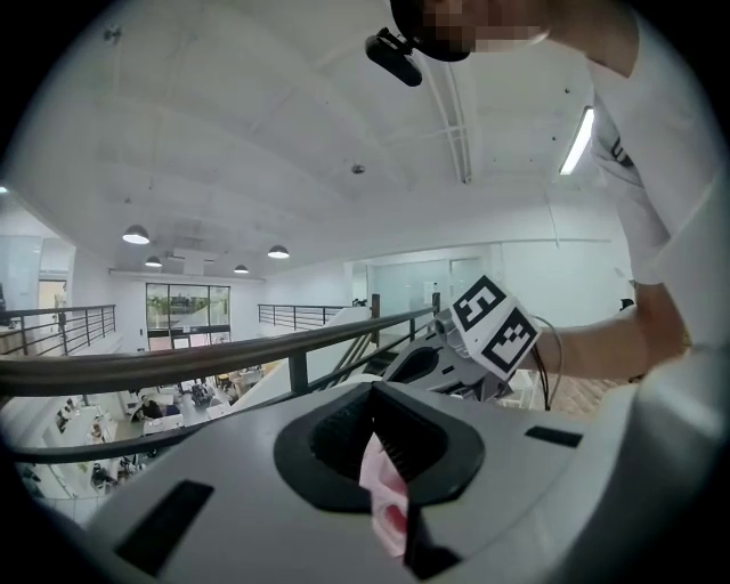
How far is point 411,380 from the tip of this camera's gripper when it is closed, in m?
0.105

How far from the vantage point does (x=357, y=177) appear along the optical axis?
3042 mm

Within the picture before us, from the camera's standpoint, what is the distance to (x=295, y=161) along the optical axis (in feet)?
8.176

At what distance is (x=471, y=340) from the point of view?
0.141 m

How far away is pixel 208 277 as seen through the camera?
485.6cm

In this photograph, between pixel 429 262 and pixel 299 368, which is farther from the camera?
pixel 429 262

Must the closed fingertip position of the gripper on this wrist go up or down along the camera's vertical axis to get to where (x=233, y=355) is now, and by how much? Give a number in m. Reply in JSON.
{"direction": "down", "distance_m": 0.118}

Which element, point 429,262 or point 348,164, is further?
point 429,262

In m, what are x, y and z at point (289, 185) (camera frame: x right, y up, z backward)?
(-1.587, 2.264, -3.079)

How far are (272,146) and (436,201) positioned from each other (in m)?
3.071

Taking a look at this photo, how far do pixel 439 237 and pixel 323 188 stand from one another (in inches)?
102.88

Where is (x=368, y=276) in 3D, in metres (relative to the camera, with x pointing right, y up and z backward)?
(0.118, 0.539, -5.422)

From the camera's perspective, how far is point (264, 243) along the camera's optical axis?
525.0 cm

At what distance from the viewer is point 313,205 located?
3874mm

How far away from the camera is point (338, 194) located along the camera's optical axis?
11.634 feet

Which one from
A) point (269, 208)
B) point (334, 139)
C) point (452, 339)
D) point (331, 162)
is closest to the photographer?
point (452, 339)

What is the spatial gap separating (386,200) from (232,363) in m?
3.920

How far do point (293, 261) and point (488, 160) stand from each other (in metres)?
5.345

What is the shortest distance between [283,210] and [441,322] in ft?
15.755

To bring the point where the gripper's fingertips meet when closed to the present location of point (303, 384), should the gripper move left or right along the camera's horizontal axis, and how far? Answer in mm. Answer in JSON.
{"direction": "left", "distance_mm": 248}

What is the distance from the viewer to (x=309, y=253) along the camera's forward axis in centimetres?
468.6

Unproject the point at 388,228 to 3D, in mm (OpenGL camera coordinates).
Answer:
(488, 1376, -3494)

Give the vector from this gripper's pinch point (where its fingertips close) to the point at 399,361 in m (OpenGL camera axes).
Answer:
(0.041, -0.042, -0.122)

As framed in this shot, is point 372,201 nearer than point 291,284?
Yes

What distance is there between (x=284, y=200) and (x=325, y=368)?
3.747 m

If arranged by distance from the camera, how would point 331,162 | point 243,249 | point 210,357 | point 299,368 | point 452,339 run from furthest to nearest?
point 243,249
point 331,162
point 299,368
point 210,357
point 452,339

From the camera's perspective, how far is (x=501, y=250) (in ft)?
7.969
